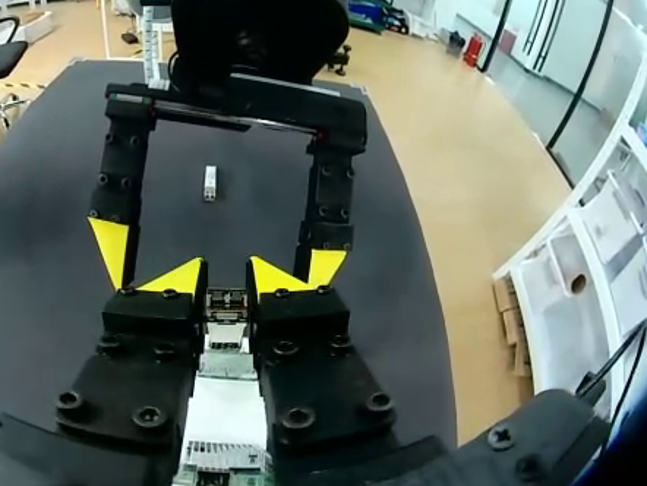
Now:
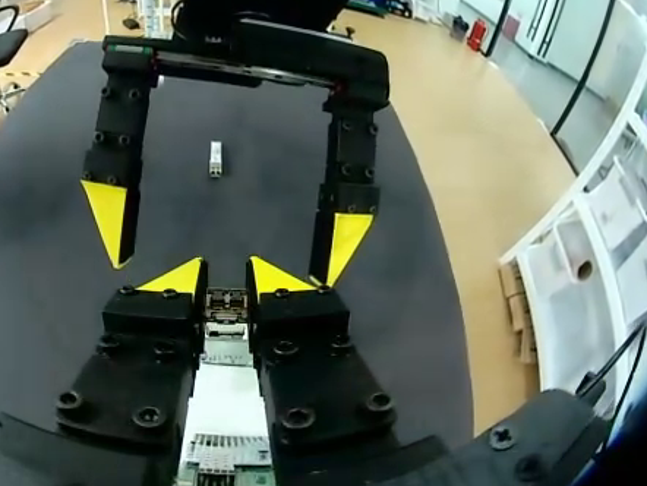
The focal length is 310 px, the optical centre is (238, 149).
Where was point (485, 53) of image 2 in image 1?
[481, 68]
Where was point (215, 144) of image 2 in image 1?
[210, 168]
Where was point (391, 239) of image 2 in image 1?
[379, 254]
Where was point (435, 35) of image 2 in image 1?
[431, 51]
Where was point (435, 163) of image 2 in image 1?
[429, 179]
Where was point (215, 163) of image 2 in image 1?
[210, 187]
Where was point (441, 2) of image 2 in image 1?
[438, 18]
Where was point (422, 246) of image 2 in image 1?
[408, 265]
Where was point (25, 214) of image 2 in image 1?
[28, 229]
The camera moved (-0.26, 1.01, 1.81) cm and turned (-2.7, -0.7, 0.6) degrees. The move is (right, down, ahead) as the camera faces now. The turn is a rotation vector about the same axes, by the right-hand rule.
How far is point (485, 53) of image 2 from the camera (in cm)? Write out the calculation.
In image 1: (481, 68)
Lens distortion: too large to triangulate
Depth ≈ 308.6 cm
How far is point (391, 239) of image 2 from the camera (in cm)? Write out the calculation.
In image 1: (379, 254)
Lens distortion: too large to triangulate
Depth ≈ 31.4 cm
